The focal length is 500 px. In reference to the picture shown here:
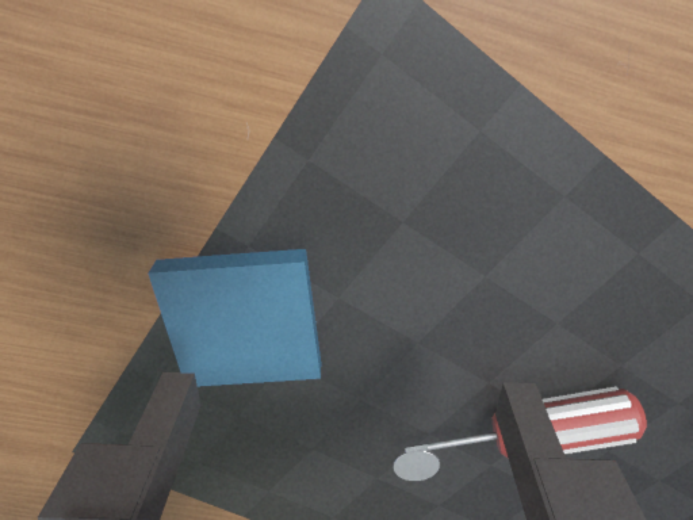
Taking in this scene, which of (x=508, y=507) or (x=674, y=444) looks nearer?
(x=674, y=444)

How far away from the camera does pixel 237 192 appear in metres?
0.17

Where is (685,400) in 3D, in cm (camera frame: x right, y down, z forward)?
(15.2, 6.3, 22.3)

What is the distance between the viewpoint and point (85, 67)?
148 millimetres

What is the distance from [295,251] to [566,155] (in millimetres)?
97

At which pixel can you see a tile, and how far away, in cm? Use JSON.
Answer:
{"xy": [240, 316], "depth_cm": 18.4}

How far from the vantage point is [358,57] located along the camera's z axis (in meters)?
0.15

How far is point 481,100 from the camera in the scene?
0.15 meters

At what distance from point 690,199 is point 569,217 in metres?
0.04

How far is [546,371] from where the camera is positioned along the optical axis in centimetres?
21.3

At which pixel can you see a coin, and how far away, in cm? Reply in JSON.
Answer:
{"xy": [416, 465], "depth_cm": 24.1}

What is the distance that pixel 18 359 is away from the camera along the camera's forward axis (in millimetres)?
206

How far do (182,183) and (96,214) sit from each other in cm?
3.3

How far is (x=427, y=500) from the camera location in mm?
259

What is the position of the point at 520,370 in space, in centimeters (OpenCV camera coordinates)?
(7.4, 4.7, 21.3)

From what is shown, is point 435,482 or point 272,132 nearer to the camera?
point 272,132

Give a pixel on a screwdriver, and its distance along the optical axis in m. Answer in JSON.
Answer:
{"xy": [575, 423], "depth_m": 0.204}

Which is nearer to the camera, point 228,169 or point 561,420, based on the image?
point 228,169

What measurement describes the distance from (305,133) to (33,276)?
11.7 cm

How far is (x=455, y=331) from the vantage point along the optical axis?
0.20 metres
